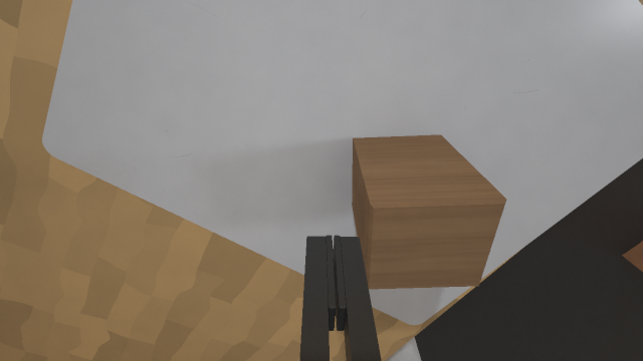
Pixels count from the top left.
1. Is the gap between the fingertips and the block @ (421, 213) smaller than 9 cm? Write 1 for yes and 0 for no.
1
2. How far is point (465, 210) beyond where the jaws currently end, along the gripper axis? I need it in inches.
0.9 in.
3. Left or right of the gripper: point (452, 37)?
Right.
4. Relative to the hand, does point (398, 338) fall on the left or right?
Right.
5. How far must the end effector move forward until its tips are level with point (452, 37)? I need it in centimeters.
11.2 cm.
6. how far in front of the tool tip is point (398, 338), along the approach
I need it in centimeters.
11.0 cm.
